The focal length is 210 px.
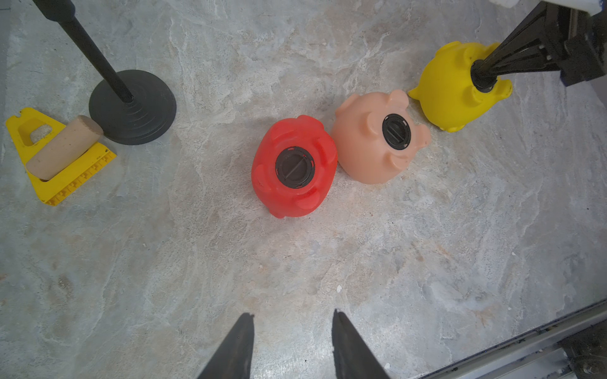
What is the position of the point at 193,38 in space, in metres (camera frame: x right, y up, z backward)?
(-0.170, 0.256, -0.360)

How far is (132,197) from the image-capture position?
286mm

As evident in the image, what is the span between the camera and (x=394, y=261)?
0.312m

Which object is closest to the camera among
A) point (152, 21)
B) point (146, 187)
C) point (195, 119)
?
point (146, 187)

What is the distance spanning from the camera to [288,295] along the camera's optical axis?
282 millimetres

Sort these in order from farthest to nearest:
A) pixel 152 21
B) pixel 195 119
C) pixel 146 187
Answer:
pixel 152 21 > pixel 195 119 > pixel 146 187

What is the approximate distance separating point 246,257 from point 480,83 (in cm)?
42.1

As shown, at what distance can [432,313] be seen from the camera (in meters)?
0.302

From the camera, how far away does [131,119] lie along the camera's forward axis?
29.4cm

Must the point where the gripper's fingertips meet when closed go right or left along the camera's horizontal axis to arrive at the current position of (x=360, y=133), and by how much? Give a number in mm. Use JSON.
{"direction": "right", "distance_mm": 81}

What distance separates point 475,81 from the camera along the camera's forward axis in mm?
320

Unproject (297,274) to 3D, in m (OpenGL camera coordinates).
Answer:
(0.005, -0.097, -0.290)

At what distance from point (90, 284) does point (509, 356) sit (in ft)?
1.862

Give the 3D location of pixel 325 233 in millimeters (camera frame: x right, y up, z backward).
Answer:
(45, -47, -309)

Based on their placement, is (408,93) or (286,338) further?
(408,93)

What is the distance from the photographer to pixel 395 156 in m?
0.254

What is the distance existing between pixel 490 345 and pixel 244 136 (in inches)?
18.12

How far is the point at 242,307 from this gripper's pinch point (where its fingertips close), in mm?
205

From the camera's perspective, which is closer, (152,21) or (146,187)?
(146,187)

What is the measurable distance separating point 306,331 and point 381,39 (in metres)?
0.502

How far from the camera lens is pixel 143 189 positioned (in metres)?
0.290

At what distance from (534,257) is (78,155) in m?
0.685

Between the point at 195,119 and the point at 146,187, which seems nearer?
the point at 146,187

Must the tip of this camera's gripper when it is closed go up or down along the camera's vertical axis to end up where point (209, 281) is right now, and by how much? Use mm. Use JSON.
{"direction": "down", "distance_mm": 49}

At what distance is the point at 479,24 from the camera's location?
1.537 ft

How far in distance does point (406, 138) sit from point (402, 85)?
19.6 centimetres

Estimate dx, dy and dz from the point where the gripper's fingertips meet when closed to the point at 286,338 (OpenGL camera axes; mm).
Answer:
(-10, -115, -175)
